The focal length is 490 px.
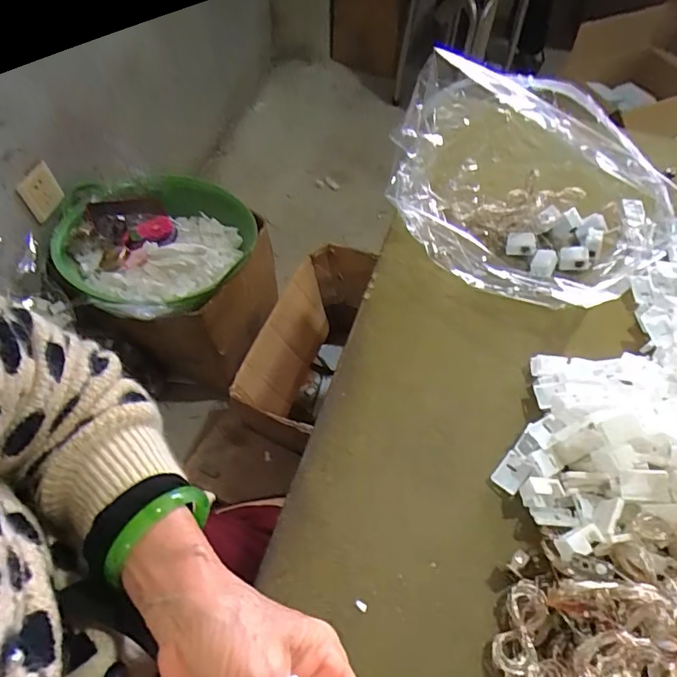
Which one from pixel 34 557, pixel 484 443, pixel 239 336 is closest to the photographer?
pixel 34 557

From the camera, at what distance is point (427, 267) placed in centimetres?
47.8

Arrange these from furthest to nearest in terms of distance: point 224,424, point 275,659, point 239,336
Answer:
point 239,336
point 224,424
point 275,659

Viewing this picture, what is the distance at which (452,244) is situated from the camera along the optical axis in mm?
462

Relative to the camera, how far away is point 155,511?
310mm

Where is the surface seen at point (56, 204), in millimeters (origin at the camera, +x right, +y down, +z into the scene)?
(-578, -276, 1007)

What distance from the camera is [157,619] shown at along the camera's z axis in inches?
10.69

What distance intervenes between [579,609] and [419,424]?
0.519 feet

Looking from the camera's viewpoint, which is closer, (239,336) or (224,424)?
(224,424)

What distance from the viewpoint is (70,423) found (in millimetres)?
338

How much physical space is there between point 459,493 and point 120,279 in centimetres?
83.5

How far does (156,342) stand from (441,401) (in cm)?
77.2

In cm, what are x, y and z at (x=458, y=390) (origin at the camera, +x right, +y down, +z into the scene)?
(10.0, 4.4, 41.0)

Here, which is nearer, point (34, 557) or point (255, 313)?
point (34, 557)

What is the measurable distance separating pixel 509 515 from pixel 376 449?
0.343 ft

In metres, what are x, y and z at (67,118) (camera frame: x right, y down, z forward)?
(-0.568, -0.461, 1.027)

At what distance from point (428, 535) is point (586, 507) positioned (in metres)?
0.109

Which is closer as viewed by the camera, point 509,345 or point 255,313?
point 509,345

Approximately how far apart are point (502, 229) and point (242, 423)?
589 mm

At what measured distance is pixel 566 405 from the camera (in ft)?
1.190

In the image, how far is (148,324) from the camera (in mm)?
967

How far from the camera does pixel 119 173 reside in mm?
1090

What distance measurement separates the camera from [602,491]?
343mm
